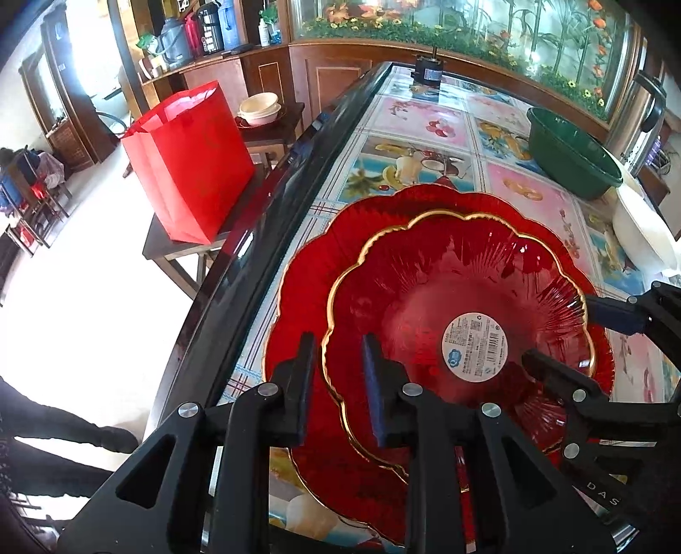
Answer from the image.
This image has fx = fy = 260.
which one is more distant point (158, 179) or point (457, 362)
point (158, 179)
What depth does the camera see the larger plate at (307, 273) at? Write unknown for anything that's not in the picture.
approximately 13.3 centimetres
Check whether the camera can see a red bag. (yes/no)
yes
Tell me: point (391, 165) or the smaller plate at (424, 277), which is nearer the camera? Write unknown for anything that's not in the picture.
the smaller plate at (424, 277)
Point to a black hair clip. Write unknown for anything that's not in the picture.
unknown
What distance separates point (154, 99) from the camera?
approximately 113.8 centimetres
